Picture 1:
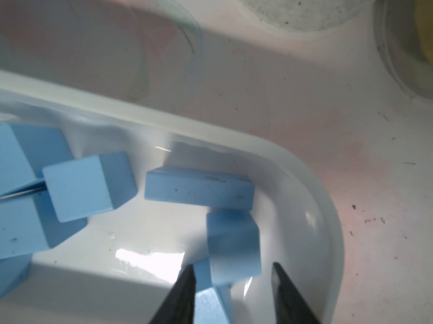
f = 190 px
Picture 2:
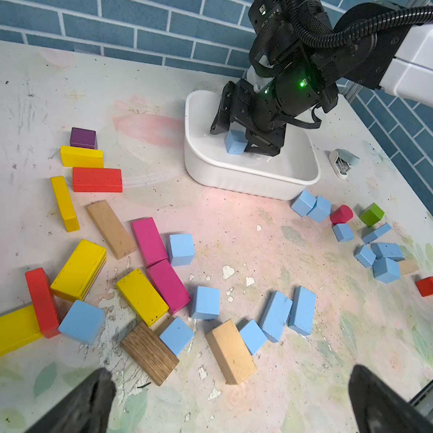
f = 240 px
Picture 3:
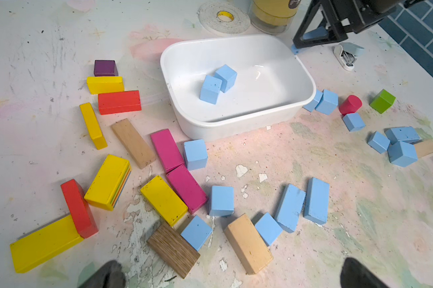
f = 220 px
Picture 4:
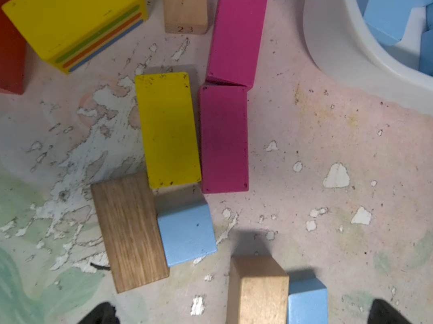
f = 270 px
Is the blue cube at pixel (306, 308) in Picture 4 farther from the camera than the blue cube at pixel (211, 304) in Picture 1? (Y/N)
Y

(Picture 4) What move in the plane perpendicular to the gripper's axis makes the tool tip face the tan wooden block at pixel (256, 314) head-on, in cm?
0.9 centimetres right, then 6.1 centimetres down

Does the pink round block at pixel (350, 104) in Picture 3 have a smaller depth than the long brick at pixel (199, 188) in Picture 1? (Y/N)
N

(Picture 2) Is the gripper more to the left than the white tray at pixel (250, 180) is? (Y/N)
Y

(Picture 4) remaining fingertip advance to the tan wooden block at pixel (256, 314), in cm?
3.7 centimetres

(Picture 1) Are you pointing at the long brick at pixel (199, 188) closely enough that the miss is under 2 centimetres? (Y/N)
N

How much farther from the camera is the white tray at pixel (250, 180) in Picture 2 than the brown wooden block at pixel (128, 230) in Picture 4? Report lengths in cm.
23.5 centimetres

